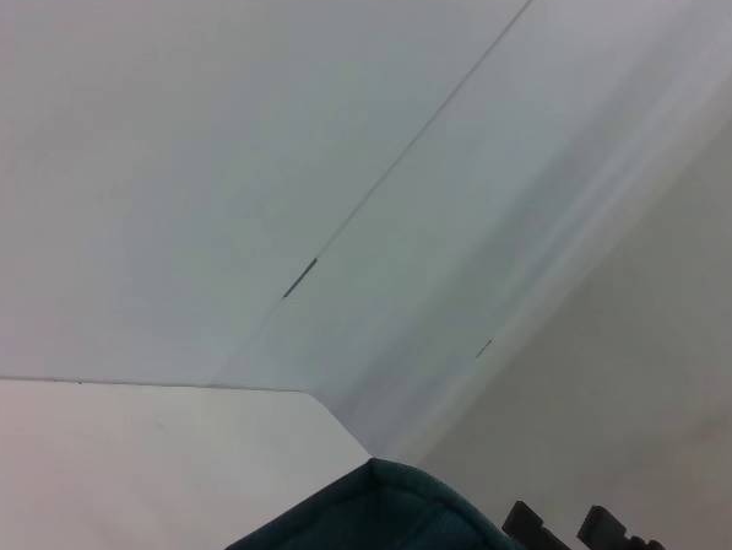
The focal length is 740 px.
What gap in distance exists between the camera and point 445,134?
0.622 m

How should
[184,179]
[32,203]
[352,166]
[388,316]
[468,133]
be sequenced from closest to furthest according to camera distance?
1. [32,203]
2. [184,179]
3. [352,166]
4. [468,133]
5. [388,316]

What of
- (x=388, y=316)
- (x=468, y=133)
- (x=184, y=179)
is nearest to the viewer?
(x=184, y=179)

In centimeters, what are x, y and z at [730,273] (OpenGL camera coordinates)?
(70.7, 0.3, -147.1)

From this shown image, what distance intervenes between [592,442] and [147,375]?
1.140 metres

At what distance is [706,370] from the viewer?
1469 millimetres

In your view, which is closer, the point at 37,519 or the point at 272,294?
the point at 37,519

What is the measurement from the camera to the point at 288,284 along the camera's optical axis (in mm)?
614

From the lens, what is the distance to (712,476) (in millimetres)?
1445

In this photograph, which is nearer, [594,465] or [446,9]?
[446,9]

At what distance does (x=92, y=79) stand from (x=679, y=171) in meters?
1.341

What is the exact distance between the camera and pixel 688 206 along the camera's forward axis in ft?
4.905

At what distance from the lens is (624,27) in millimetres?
728

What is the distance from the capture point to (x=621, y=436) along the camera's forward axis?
1484 mm

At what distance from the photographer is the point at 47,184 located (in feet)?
1.190

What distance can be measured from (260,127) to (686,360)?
126.8 cm

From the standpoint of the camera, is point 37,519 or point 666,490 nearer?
point 37,519

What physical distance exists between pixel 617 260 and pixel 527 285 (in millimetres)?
403

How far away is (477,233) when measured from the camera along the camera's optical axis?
2.799ft

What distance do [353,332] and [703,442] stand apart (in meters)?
0.970

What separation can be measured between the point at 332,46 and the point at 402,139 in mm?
150

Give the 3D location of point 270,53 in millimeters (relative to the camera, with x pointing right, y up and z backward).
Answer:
(-52, 120, -407)

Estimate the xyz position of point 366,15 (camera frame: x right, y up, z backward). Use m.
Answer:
(0.000, 0.152, -0.442)
